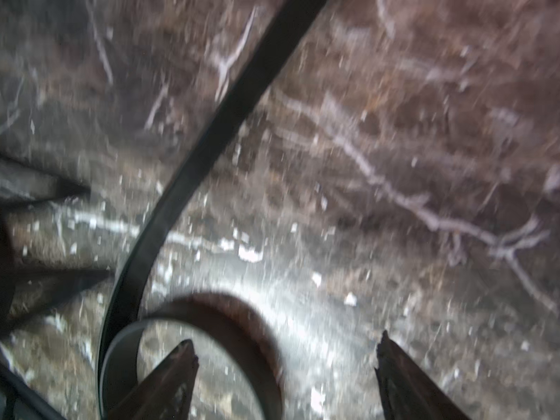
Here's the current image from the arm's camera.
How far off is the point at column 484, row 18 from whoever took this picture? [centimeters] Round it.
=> roughly 15 cm
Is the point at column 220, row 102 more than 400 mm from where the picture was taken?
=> no
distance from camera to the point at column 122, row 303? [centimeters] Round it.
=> roughly 22 cm
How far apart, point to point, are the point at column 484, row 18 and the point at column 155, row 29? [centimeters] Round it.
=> roughly 24 cm
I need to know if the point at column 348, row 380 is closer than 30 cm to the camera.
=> yes
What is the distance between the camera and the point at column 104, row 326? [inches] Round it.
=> roughly 9 in
